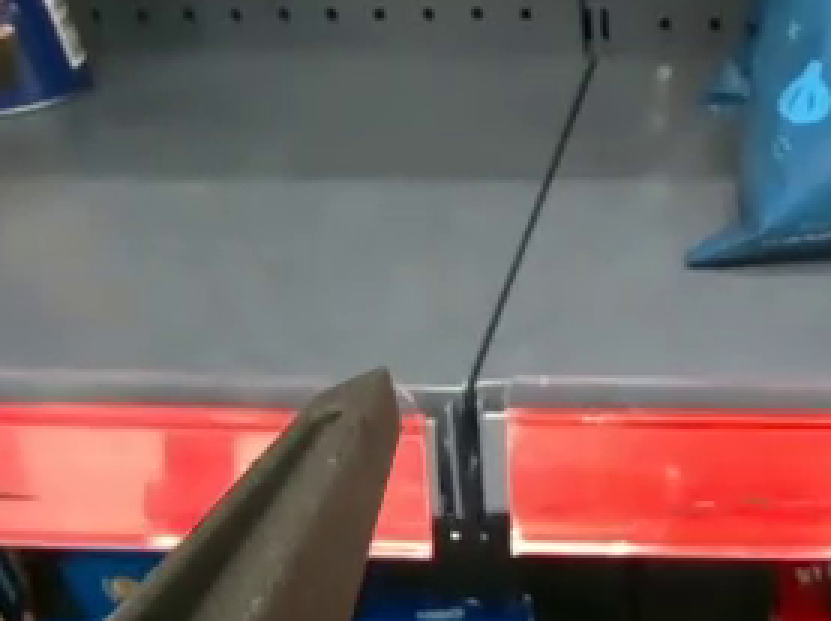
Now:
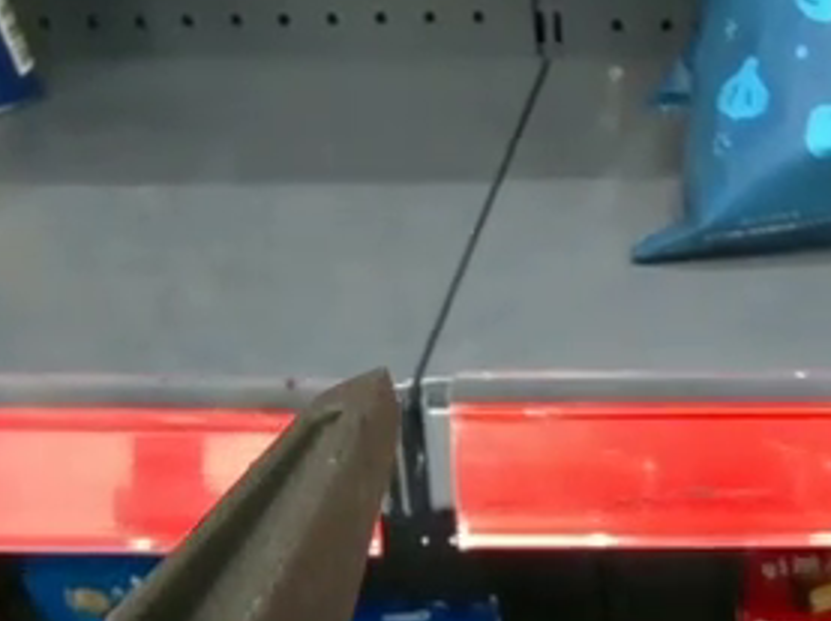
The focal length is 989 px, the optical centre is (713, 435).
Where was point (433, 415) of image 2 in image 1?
[489, 419]
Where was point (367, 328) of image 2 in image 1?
[417, 329]
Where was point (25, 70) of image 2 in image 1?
[77, 63]
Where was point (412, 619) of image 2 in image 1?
[446, 617]
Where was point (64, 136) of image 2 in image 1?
[115, 129]
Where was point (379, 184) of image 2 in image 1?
[429, 182]
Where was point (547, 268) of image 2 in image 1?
[601, 271]
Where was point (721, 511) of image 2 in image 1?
[778, 522]
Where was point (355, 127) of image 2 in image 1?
[404, 123]
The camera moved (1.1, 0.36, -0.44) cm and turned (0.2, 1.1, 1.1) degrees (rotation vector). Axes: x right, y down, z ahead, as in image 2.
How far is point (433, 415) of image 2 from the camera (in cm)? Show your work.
Match in image 1: (489, 419)
Lens distortion: small
With the camera's turn undone = (489, 419) rotated by (-0.2, -1.1, -1.1) degrees = (469, 427)
Parallax in x = 469 - 433 = 36 px
Pixels from centre = 469 - 713 = -244 px
Depth = (focal length * move right - pixels from centre * move ahead) / parallax = (989 * 1.1 - (-244) * (-0.44)) / 36 = (1087.9 - 107.36) / 36 = 980.54 / 36 = 27.2 cm
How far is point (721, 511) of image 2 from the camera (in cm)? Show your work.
Match in image 1: (778, 522)
Lens distortion: small
With the camera's turn undone = (778, 522) rotated by (-0.2, -1.1, -1.1) degrees = (761, 524)
Parallax in x = 761 - 721 = 40 px
Pixels from centre = 761 - 713 = 48 px
Depth = (focal length * move right - pixels from centre * move ahead) / parallax = (989 * 1.1 - 48 * (-0.44)) / 40 = (1087.9 - (-21.12)) / 40 = 1109.02 / 40 = 27.7 cm
